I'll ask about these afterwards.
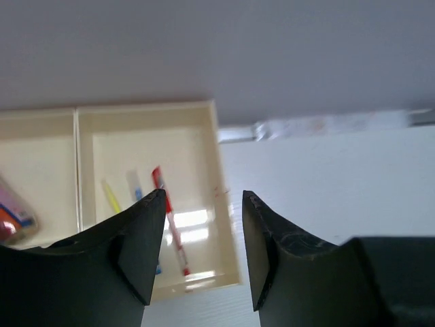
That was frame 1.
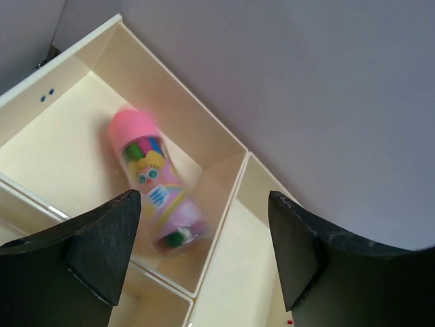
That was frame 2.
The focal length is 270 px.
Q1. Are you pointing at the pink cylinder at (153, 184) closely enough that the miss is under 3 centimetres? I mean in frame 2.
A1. No

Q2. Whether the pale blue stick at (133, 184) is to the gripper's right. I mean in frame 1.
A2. No

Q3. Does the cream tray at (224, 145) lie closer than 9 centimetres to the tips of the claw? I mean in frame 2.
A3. No

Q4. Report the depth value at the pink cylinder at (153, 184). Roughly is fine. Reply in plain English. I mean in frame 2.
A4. Roughly 21 centimetres from the viewpoint.

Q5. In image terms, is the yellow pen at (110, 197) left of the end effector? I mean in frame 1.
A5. Yes

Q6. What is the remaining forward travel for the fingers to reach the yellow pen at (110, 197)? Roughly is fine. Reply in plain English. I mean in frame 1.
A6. 11 centimetres more.

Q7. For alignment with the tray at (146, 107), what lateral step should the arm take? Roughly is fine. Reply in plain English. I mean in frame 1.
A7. It's 8 centimetres left.

